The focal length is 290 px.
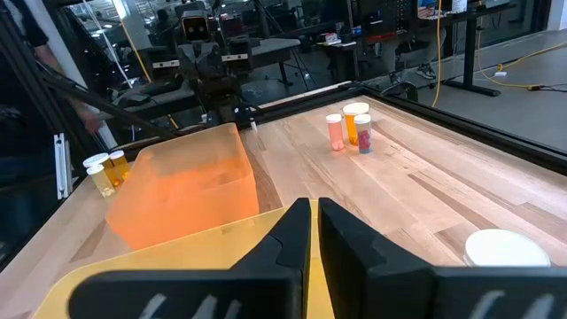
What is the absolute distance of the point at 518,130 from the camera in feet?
6.740

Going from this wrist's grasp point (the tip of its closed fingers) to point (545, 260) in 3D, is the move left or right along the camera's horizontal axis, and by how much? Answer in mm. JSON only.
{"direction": "right", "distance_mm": 146}

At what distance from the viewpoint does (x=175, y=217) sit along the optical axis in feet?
1.149

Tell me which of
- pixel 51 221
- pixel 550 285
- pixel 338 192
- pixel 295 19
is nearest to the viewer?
pixel 550 285

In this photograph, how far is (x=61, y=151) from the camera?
61.9 cm

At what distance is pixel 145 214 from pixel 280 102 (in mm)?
568

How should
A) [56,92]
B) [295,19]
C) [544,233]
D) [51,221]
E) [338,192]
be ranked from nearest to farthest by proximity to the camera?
[544,233] < [338,192] < [51,221] < [56,92] < [295,19]

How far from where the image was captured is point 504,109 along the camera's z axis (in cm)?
240.2

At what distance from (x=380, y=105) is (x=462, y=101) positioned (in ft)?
8.368

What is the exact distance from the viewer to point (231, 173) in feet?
1.722

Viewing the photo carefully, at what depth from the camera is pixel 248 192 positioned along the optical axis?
358 mm

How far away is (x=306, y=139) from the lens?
59.0 cm

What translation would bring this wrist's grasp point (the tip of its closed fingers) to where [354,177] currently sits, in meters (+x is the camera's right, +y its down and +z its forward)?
(0.086, 0.010, 0.317)

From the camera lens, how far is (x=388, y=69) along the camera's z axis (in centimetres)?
322.8

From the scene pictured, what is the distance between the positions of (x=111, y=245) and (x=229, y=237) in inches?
9.03

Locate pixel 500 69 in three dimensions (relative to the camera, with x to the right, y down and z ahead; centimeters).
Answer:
(240.1, -101.6, 323.5)

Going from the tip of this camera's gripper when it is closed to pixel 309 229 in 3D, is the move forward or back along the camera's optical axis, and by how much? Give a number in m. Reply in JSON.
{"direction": "back", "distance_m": 0.030}

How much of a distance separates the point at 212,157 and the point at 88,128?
338mm

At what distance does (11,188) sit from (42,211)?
0.736 ft

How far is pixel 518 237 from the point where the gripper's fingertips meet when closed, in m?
0.173

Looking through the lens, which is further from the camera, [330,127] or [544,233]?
[330,127]

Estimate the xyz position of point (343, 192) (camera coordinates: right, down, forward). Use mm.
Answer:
(74, 47, 397)

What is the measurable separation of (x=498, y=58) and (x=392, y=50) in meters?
1.573

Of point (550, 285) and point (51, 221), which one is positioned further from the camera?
point (51, 221)

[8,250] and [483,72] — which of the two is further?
[483,72]

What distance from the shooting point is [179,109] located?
102.2 cm

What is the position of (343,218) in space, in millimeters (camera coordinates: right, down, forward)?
(16, 18, 84)
